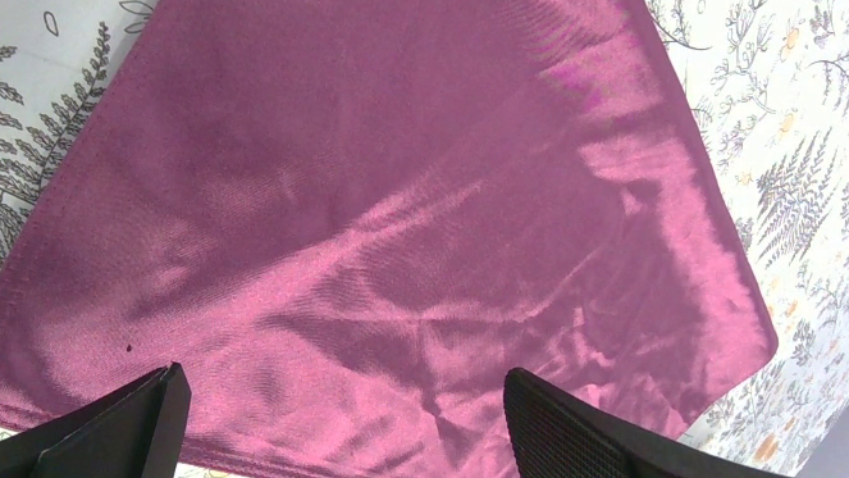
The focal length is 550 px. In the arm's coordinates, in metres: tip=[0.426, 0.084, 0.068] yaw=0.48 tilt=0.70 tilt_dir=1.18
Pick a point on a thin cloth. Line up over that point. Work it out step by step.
Thin cloth: at (379, 205)
Going straight down, the gripper lands at: (261, 304)
Error right in the image ~ 0.047 m
Error up in the image ~ 0.027 m
Image right, in the arm's axes = (cos(yaw), sin(yaw)) = (cos(0.48), sin(0.48)) = (0.887, 0.462)
Image up, in the arm's axes = (-sin(yaw), cos(yaw)) = (-0.462, 0.887)
Move = error right * image right + error up * image up = 0.047 * (0.887, 0.462) + 0.027 * (-0.462, 0.887) = (0.029, 0.046) m
Goal = tip + move = (0.426, 0.084) + (0.029, 0.046) = (0.455, 0.130) m
Length of the move = sqrt(0.029**2 + 0.046**2) = 0.054 m
Lined up before the move (within 0.02 m)? 0.054 >= 0.02, so no
